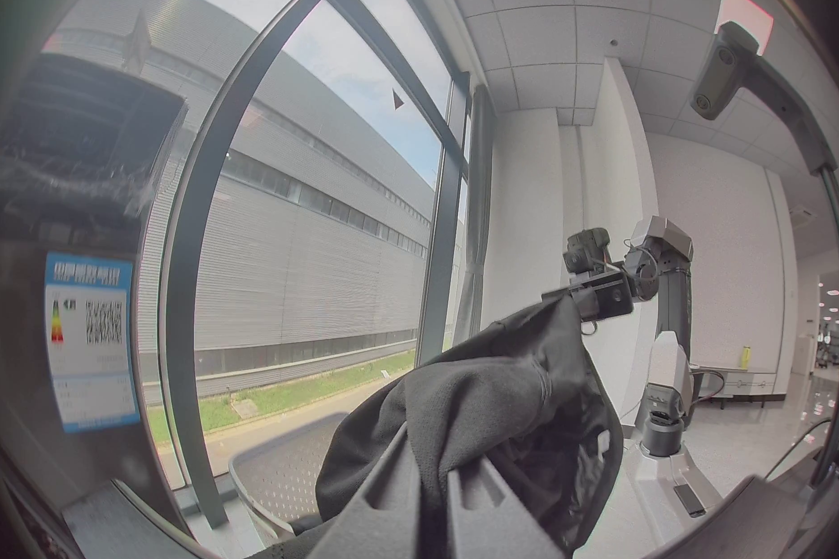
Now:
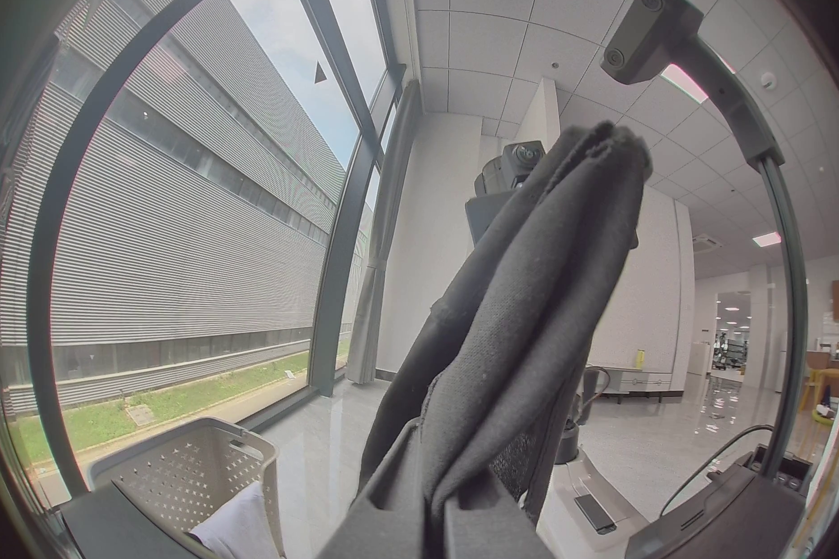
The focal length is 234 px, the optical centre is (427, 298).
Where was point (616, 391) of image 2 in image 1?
[720, 395]
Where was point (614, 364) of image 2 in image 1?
[719, 363]
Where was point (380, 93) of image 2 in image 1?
[452, 105]
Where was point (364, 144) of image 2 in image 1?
[448, 157]
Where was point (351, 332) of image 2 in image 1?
[454, 333]
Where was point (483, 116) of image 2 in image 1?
[556, 106]
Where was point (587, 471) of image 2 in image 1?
[687, 463]
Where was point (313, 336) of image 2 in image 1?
[419, 338]
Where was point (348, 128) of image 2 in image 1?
[429, 143]
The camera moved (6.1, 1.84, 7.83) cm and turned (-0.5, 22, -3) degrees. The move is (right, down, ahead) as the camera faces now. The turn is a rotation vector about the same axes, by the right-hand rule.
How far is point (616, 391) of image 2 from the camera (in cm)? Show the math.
In image 1: (720, 395)
Lens distortion: too large to triangulate
Depth: about 200.3 cm
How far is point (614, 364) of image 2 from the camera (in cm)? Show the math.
In image 1: (719, 363)
Lens distortion: too large to triangulate
Depth: about 206.8 cm
